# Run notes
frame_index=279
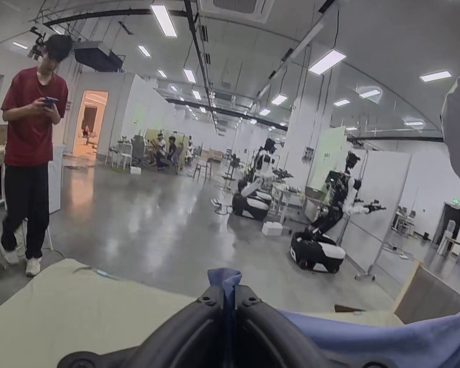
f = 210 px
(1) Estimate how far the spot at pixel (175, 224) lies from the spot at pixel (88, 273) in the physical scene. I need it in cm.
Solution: 209 cm.
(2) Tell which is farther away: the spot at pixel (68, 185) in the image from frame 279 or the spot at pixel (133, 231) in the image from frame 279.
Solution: The spot at pixel (68, 185) in the image from frame 279.
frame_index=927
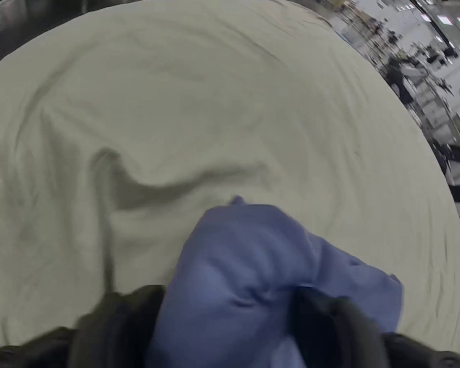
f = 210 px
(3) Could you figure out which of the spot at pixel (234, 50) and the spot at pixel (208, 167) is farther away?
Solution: The spot at pixel (234, 50).
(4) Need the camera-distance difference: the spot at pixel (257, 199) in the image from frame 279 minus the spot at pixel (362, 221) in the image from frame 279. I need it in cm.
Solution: 145 cm.
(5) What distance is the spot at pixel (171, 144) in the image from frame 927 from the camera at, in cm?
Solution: 14 cm.
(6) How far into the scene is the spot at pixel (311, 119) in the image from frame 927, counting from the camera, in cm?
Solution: 23 cm.
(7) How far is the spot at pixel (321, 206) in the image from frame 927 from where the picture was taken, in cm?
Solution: 18 cm.
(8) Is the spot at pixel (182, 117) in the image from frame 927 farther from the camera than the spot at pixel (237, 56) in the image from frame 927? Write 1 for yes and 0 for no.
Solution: 0
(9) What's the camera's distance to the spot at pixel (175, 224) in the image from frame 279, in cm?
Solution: 283 cm.
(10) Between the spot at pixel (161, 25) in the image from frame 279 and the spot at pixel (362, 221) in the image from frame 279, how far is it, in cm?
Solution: 519 cm.
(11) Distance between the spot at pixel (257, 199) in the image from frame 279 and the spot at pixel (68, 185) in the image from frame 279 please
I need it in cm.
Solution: 379 cm.
